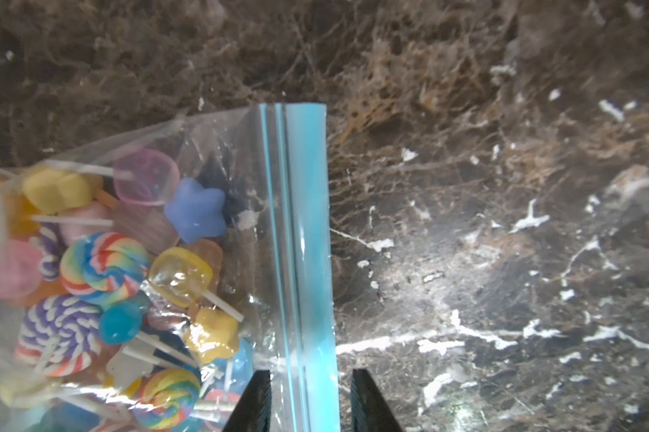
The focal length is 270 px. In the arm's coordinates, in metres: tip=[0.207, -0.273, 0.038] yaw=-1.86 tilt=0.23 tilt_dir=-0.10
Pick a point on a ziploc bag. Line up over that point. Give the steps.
Ziploc bag: at (172, 220)
Going straight down, the gripper lands at: (312, 337)
Error right in the picture ~ -0.052 m
Error up in the picture ~ 0.053 m
Picture right, in the arm's axes = (cos(yaw), sin(yaw)) = (cos(-1.86), sin(-1.86)) = (-0.285, -0.958)
Picture up, in the arm's axes = (-sin(yaw), cos(yaw)) = (0.958, -0.285)
Move = error right * picture right + error up * picture up = -0.052 * (-0.285, -0.958) + 0.053 * (0.958, -0.285) = (0.066, 0.035) m
Goal = tip + move = (0.207, -0.273) + (0.066, 0.035) = (0.273, -0.238) m
Distance to move = sqrt(0.066**2 + 0.035**2) = 0.075 m
Lined up before the move (within 0.02 m)? 0.075 >= 0.02, so no
